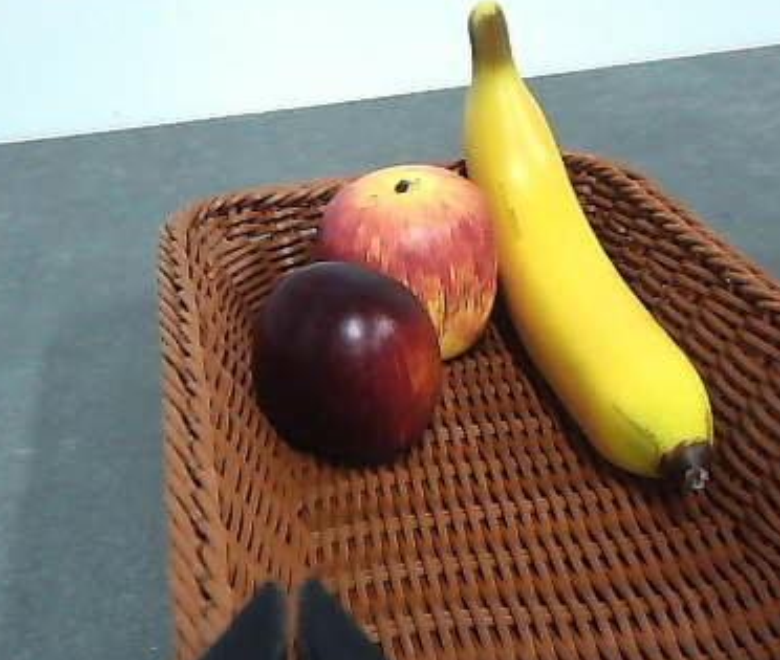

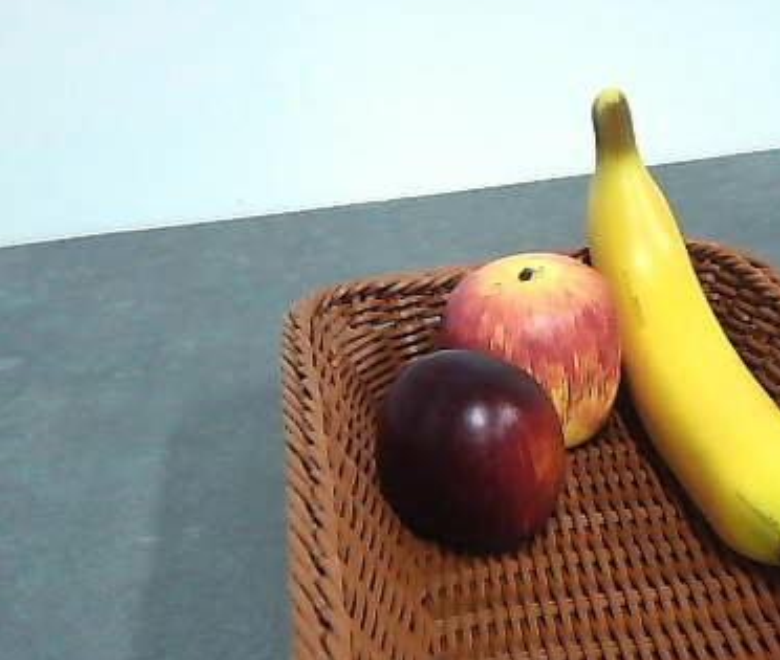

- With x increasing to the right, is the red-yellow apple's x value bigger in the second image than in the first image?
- yes
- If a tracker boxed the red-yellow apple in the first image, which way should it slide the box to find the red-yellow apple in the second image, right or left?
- right
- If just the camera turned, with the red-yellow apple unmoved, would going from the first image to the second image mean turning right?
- no
